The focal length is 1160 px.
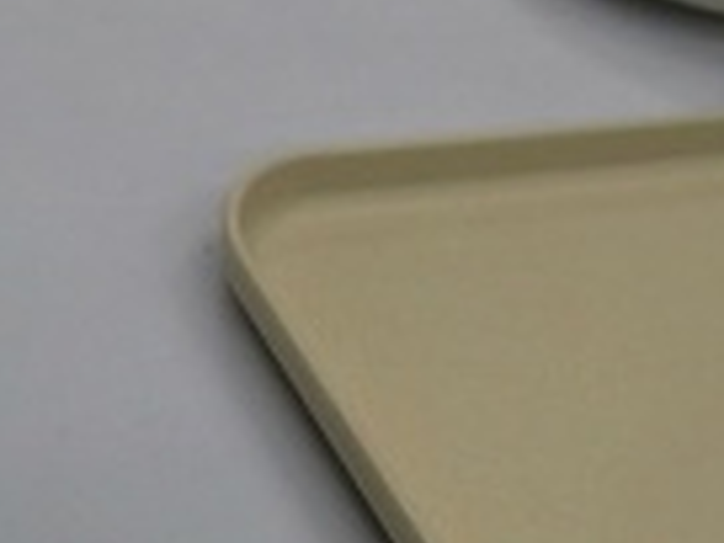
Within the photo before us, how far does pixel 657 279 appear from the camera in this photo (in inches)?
11.06

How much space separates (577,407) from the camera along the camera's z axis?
0.239 m

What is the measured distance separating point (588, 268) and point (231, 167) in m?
0.085

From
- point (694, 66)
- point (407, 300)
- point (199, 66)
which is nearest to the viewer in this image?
point (407, 300)

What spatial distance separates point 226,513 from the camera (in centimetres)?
19.4

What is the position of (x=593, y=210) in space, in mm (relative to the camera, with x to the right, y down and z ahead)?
(54, -14, 294)

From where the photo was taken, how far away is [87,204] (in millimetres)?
247

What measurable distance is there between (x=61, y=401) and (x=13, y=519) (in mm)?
28

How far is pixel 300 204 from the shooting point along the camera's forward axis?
0.254 metres

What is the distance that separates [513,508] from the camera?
0.213m

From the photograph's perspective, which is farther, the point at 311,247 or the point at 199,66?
the point at 199,66

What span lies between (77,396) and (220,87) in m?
0.118

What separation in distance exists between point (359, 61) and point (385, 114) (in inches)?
1.04

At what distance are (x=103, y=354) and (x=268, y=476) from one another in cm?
4.0

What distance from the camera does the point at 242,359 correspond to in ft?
0.738

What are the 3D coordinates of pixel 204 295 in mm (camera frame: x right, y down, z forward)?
(-33, 5, 237)

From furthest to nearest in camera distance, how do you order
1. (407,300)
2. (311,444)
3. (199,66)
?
1. (199,66)
2. (407,300)
3. (311,444)

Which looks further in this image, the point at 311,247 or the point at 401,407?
the point at 311,247

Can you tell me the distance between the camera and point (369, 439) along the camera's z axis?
0.199 m

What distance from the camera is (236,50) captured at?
0.316 m

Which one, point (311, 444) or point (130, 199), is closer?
point (311, 444)

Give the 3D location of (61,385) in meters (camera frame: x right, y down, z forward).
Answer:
(-0.055, 0.021, 0.205)

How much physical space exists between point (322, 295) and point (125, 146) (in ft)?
0.210
